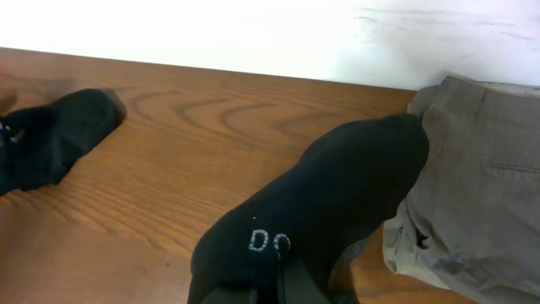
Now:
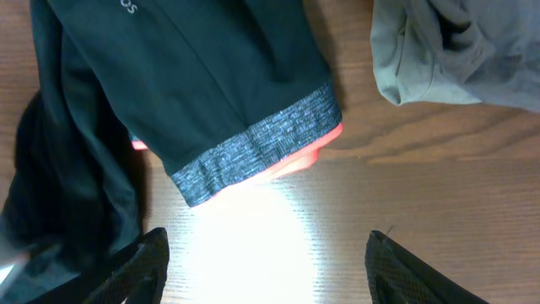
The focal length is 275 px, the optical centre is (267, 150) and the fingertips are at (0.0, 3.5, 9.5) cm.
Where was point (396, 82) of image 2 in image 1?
[395, 259]
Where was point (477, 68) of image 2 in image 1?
[436, 262]
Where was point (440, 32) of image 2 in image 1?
[416, 237]
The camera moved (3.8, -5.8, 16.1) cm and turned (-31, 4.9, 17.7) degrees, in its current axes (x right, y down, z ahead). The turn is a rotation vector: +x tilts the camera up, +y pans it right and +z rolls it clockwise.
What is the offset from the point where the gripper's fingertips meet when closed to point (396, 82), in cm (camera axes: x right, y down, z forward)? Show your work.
Same point in image 1: (395, 259)
Lens distortion: small
Without the rotation = (395, 259) rotated by (31, -4.9, -17.7) degrees = (367, 68)
Parallax in x = 367 - 396 = -29 px
Pixels from centre = 367 - 267 = 100 px
Depth = (focal length * move right - pixels from centre * move ahead) / parallax = (275 * 3.8 - 100 * 16.1) / (-29) = (1045 - 1610) / (-29) = -565 / (-29) = 19.5 cm
Right of the camera ≈ 9.3 cm
Down from the camera ≈ -4.9 cm
From the fingertips = (right, down, depth) - fingertips = (9.3, -4.9, 19.5) - (0.0, 3.5, 9.5) = (9.3, -8.4, 10.0) cm
Between the fingers? no
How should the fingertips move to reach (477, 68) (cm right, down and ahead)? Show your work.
Same point in image 1: (436, 262)
Lens distortion: small
Without the rotation = (436, 262) rotated by (31, -4.9, -17.7) degrees = (404, 59)
Parallax in x = 404 - 477 = -73 px
Pixels from centre = 404 - 267 = 137 px
Depth = (focal length * move right - pixels from centre * move ahead) / parallax = (275 * 3.8 - 137 * 16.1) / (-73) = (1045 - 2205.7) / (-73) = -1160.7 / (-73) = 15.9 cm
Right of the camera ≈ 12.3 cm
Down from the camera ≈ -4.8 cm
From the fingertips = (right, down, depth) - fingertips = (12.3, -4.8, 15.9) - (0.0, 3.5, 9.5) = (12.3, -8.3, 6.4) cm
Between the fingers? no
